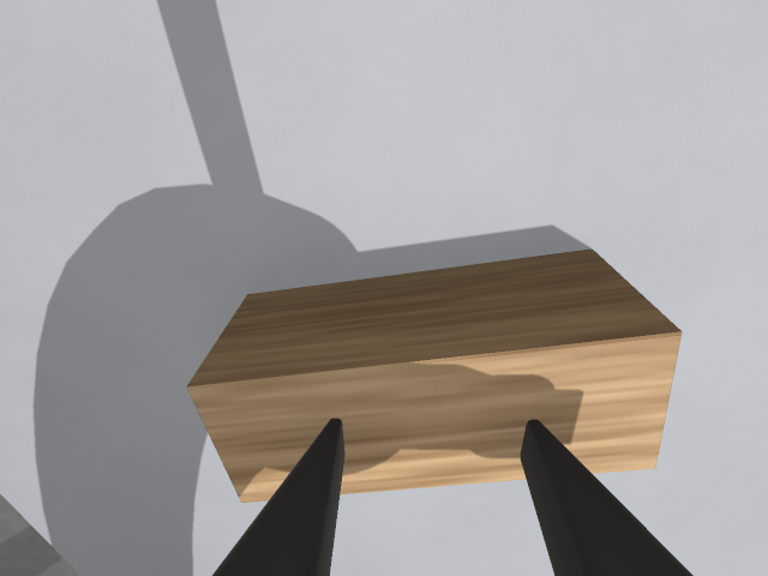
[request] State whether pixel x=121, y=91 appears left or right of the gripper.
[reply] left
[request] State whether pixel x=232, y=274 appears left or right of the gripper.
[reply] left
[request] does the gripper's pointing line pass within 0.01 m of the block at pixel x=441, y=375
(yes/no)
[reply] No.
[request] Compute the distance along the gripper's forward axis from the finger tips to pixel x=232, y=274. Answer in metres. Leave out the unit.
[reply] 0.058
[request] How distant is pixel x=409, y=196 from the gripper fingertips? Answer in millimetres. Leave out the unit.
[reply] 79
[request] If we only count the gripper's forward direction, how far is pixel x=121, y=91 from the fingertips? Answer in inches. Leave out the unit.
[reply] 2.3
